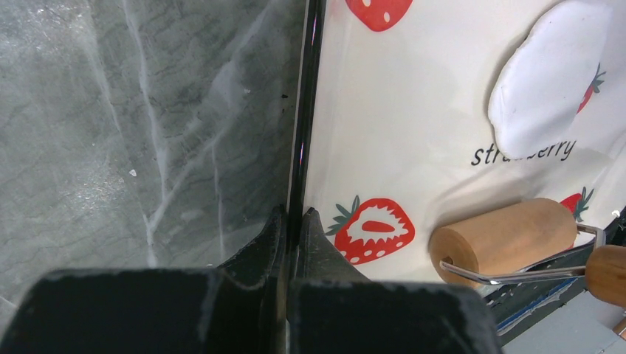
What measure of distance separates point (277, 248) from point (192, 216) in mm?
59

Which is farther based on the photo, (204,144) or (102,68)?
(204,144)

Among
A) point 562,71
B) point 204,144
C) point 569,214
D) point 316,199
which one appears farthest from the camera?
point 569,214

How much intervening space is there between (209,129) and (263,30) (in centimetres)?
4.1

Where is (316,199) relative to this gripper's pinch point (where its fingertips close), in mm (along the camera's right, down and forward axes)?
(8, -7, 7)

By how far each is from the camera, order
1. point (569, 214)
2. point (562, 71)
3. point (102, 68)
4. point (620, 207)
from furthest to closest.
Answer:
point (620, 207)
point (569, 214)
point (562, 71)
point (102, 68)

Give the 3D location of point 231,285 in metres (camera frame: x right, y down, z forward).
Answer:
(-0.010, 0.013, 0.039)

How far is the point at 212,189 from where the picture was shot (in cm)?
13.4

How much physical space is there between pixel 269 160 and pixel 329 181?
3.3 cm

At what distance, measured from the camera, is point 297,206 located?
14.0 cm

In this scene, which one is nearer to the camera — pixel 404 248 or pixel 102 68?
pixel 102 68

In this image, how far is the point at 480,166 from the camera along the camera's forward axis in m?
0.197

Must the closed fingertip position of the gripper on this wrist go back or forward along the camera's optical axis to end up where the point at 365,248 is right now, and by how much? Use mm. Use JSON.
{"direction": "forward", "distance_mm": 39}

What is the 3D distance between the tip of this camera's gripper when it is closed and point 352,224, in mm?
38

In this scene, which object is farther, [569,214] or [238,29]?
[569,214]

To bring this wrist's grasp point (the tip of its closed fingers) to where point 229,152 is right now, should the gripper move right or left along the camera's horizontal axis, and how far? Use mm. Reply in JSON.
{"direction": "left", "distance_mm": 27}

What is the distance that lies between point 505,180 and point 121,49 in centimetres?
22.8

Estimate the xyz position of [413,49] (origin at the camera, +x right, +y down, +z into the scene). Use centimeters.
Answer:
(4.5, -5.7, 13.9)

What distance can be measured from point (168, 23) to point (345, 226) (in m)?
0.122

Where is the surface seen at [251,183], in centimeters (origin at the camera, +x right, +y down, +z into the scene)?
(-2.7, 0.2, 14.1)

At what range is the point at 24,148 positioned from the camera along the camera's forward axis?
100mm

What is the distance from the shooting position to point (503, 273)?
0.189 metres

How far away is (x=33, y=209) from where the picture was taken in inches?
4.31

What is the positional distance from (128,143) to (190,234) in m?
0.047

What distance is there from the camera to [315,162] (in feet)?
0.480

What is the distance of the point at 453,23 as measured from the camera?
141 mm

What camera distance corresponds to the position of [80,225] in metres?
0.118
